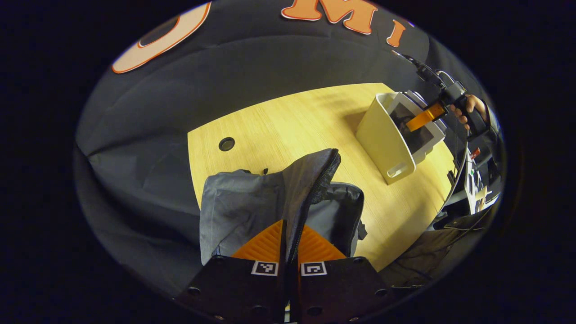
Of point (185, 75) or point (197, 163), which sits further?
point (197, 163)

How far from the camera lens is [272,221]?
1.052ft

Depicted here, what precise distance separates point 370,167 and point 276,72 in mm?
483

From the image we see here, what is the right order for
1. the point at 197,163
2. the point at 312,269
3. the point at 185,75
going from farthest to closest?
the point at 197,163 > the point at 185,75 > the point at 312,269

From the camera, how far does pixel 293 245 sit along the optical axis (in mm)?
91

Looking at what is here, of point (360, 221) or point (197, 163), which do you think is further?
point (197, 163)

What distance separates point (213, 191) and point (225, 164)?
10.8cm

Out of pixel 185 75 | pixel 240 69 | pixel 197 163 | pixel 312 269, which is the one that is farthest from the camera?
pixel 197 163

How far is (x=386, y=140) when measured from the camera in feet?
1.109

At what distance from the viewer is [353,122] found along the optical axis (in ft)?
1.654

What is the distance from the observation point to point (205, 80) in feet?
0.989

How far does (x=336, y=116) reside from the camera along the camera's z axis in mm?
515

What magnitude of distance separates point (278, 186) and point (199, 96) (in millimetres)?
401

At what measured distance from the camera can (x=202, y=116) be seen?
43.7 cm

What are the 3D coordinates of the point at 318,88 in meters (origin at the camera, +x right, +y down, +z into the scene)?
(0.148, -0.413, 0.582)

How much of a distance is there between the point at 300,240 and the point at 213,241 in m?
0.311

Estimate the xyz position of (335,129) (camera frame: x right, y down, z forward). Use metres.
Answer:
(0.174, -0.145, 0.485)

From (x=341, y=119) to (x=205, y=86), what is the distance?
499 mm

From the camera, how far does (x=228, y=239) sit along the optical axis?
0.954ft

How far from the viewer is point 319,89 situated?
587mm

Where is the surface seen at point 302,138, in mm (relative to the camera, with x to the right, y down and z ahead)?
(49, -100, 464)

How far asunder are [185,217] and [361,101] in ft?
3.545
